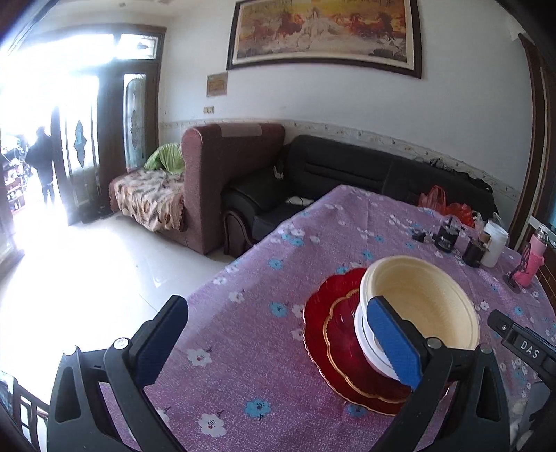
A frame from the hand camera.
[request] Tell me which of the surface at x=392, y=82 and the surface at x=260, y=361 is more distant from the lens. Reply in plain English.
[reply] The farther one is the surface at x=392, y=82.
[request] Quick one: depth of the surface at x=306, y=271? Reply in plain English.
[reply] 0.33 m, roughly.
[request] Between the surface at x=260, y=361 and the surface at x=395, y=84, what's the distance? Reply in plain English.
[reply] Straight line: 1.94 m.
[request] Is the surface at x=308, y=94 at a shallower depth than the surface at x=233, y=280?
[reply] no
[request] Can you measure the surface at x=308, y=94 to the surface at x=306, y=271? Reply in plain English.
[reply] That's roughly 1.83 m.
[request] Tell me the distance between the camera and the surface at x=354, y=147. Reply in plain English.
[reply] Roughly 1.49 m from the viewpoint.
